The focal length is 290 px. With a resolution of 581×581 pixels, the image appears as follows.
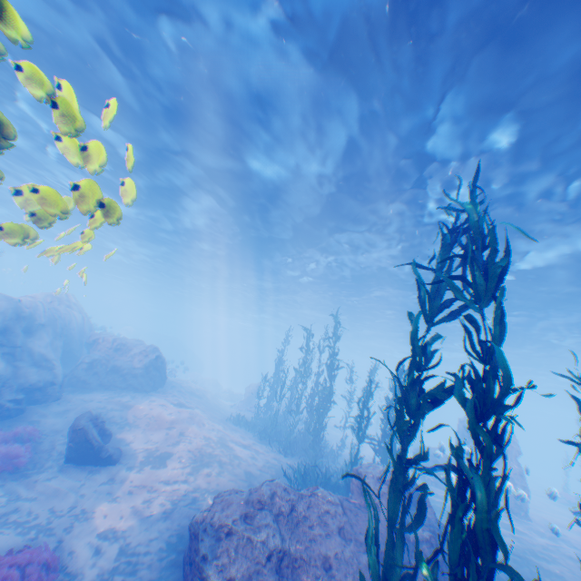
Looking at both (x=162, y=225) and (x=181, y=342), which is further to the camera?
(x=181, y=342)

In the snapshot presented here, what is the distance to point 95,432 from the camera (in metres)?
10.4

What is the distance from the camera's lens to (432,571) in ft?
12.3

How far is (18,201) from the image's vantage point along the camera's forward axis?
5.32 meters

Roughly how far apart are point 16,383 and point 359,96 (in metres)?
18.0

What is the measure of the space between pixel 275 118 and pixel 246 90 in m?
1.39

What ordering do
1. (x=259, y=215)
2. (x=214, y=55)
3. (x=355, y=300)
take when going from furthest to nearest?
(x=355, y=300), (x=259, y=215), (x=214, y=55)

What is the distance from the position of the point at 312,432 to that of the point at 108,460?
27.8 ft

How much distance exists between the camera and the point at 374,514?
469cm

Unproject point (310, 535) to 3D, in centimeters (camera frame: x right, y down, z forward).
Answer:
(46, 578, 686)

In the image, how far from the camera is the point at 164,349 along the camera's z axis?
169 ft

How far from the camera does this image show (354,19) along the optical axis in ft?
25.3

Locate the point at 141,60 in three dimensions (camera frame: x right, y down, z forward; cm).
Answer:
(-534, -823, 1039)

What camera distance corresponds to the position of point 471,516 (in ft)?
42.8

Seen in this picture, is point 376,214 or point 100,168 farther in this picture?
point 376,214

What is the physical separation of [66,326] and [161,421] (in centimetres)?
1017

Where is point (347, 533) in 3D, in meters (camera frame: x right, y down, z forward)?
(1.41, 6.01, 7.20)

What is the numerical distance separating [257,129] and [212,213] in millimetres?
8650

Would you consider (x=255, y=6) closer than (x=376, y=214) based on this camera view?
Yes

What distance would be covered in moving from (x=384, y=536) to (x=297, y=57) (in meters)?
13.6

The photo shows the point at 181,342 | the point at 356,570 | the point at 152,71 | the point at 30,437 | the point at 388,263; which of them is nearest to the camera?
the point at 356,570

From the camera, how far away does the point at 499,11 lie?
6855 millimetres

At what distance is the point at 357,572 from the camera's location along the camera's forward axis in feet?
20.4
